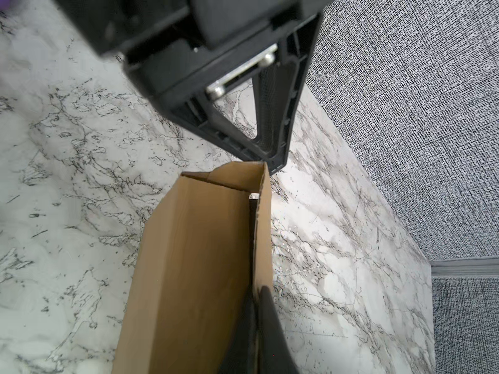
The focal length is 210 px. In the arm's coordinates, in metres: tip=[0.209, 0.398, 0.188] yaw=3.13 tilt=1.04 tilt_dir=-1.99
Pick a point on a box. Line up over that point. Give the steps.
Box: pixel (204, 250)
Spot straight below the gripper: (229, 296)
Offset right in the picture ≈ -0.017 m
Offset up in the picture ≈ 0.021 m
Picture right, in the arm's axes = (cos(yaw), sin(yaw)) = (cos(3.13), sin(3.13)) = (-1.000, 0.012)
Picture up, in the arm's axes = (-sin(yaw), cos(yaw)) = (-0.012, -1.000)
Move = offset right × picture right + offset up × picture up = -0.017 × (-1.000, 0.012) + 0.021 × (-0.012, -1.000) = (0.017, -0.021) m
Target = tip + move = (0.209, 0.398) + (0.017, -0.021) = (0.226, 0.377) m
Distance to move = √(0.017² + (-0.021)²) = 0.027 m
Lined up already (within 0.02 m)? 0.027 ≥ 0.02, so no
